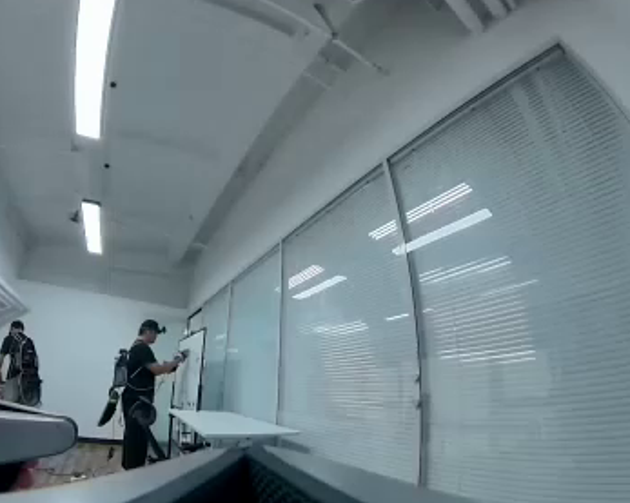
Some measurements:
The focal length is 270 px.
Of the point at x=393, y=200 and the point at x=146, y=144, which is a longer way from the camera?
=> The point at x=146, y=144
Report the point-to-point distance between the point at x=98, y=238 and the point at x=146, y=144. Round it.
=> 5 ft
the point at x=102, y=307 further than 20 ft from cam
(yes/no)
=> No
Which of these is closer to the viewer: the point at x=62, y=327 or the point at x=24, y=118?
=> The point at x=24, y=118
Along the viewing direction, how far away is the point at x=229, y=313? Round it.
=> 9 ft
Could you estimate how far the point at x=98, y=238 is from the camera? Round it.
=> 9 ft
